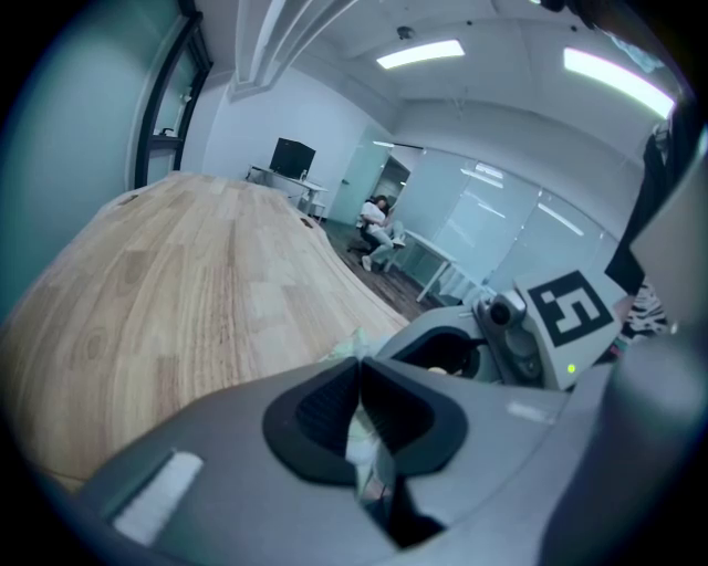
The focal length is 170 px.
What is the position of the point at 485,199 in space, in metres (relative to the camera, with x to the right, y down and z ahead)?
(2.151, -1.291, 2.227)

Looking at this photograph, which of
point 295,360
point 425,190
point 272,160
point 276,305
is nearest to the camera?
point 295,360

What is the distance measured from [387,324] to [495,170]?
3428 mm

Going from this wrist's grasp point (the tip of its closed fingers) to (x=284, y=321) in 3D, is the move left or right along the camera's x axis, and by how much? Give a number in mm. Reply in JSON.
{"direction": "left", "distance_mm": 115}

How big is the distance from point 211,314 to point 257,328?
0.067m

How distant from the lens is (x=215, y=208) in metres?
0.441

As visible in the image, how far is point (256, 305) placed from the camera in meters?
0.232

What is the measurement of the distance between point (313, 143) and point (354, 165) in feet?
3.590

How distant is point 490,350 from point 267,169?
294.9 cm

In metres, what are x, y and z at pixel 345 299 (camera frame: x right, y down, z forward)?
(-0.022, 0.048, 0.350)

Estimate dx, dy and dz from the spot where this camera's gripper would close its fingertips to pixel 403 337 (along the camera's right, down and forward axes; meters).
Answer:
(0.034, 0.001, 0.030)

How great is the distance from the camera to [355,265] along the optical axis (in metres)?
2.550

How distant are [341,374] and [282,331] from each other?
0.162 metres

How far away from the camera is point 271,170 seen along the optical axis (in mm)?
2078

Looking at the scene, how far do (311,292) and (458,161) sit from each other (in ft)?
12.121

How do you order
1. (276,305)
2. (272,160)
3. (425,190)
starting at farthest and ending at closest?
(425,190) > (272,160) > (276,305)

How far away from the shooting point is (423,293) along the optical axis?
7.674 ft

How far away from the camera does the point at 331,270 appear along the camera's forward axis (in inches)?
16.85

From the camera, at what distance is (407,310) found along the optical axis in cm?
205.9

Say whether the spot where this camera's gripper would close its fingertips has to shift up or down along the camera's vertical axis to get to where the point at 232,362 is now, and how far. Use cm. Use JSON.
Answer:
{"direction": "down", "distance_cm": 4.3}

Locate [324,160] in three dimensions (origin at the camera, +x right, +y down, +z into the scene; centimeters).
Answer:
(-64.7, -239.0, 299.8)

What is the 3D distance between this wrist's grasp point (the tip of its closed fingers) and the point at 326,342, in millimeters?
143

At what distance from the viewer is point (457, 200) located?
2.569 meters

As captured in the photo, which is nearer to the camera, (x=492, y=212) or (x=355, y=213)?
(x=492, y=212)

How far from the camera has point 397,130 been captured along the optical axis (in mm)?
3390

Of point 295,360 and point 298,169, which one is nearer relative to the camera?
point 295,360

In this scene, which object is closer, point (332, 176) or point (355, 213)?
point (332, 176)
